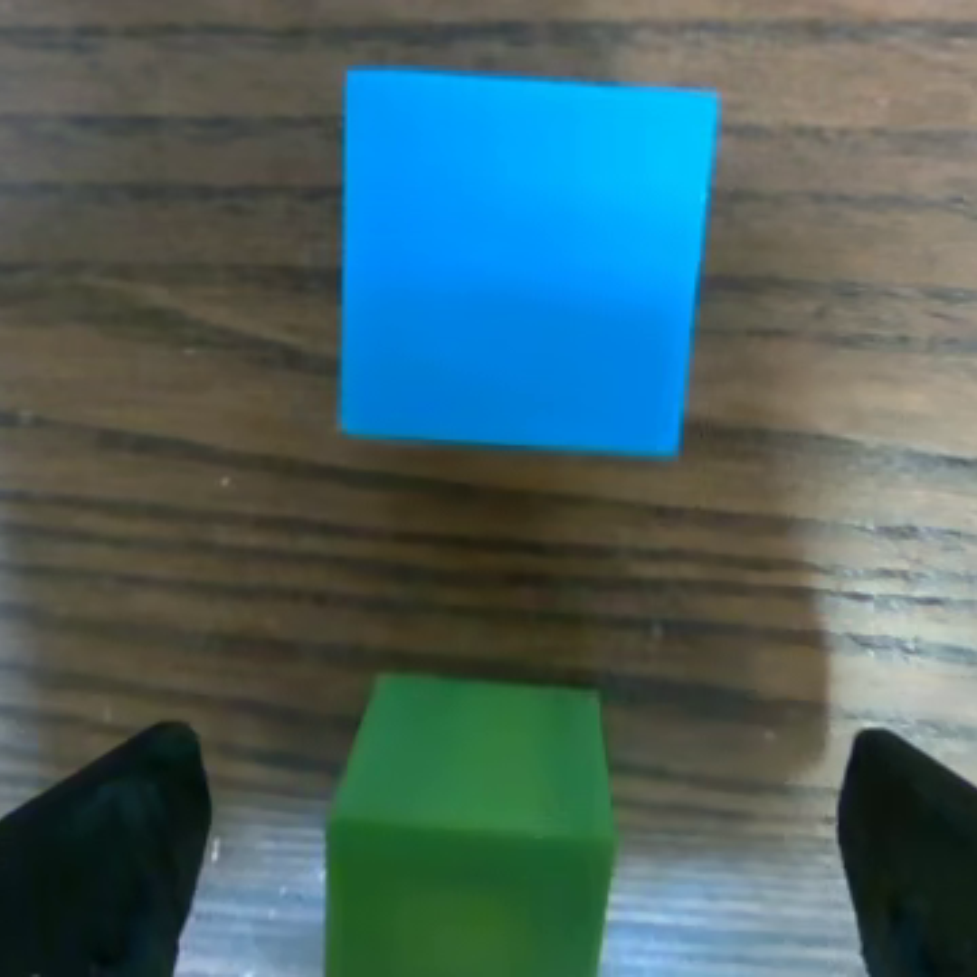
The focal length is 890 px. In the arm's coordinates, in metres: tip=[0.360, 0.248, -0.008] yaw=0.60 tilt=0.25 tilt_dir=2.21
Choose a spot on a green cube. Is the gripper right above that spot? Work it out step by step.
Green cube: pixel (470, 818)
Spot straight below the gripper: (520, 770)
Offset right in the image ≈ -0.004 m
Offset up in the image ≈ 0.006 m, after correcting for the viewing angle (in raw pixels, the point is below the landing spot)
Image right, in the arm's axes = (cos(yaw), sin(yaw)) = (cos(0.60), sin(0.60)) = (0.825, 0.565)
Image up, in the arm's axes = (-sin(yaw), cos(yaw)) = (-0.565, 0.825)
Move = offset right * image right + offset up * image up = -0.004 * (0.825, 0.565) + 0.006 * (-0.565, 0.825) = (-0.007, 0.003) m
Target = tip + move = (0.360, 0.248) + (-0.007, 0.003) = (0.353, 0.251) m
Length of the move = sqrt((-0.007)^2 + 0.003^2) = 0.008 m
Lined up (within 0.02 m)? 0.008 < 0.02, so yes
